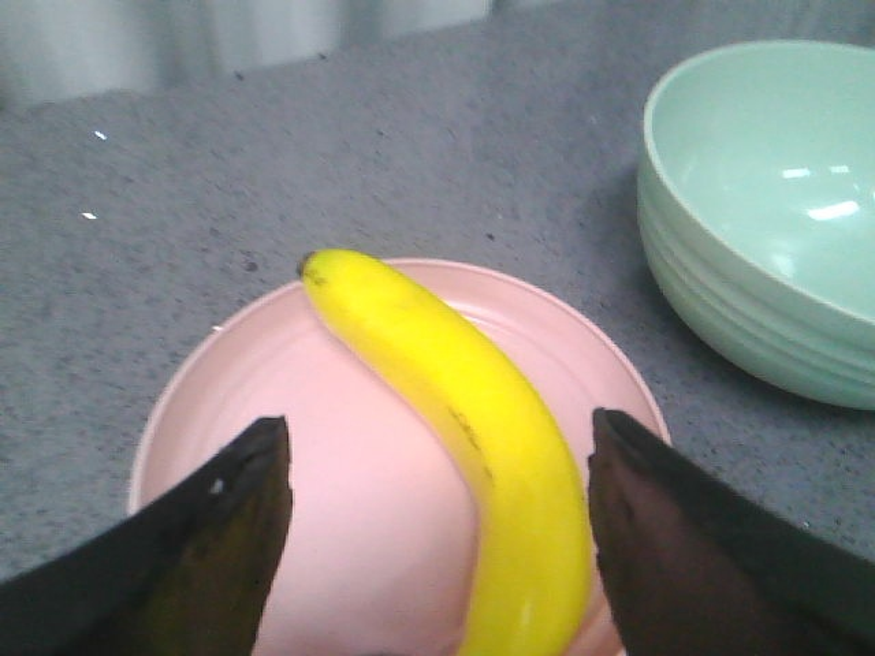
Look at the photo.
[request] Estimate the left/right move needed to align the gripper with the banana. [inches] Just the number. Count right as positive.
[reply] 0.9
[request] The gripper should point straight at the bowl at column 758, row 164. How far must it move in each in-plane direction? [inches] Just the number. Count right and down as positive.
[reply] [6.9, -0.5]
[request] Report the distance the bowl at column 758, row 164 lies ahead of the fingertips along the gripper's heading. [inches] Just the number.
[reply] 10.5
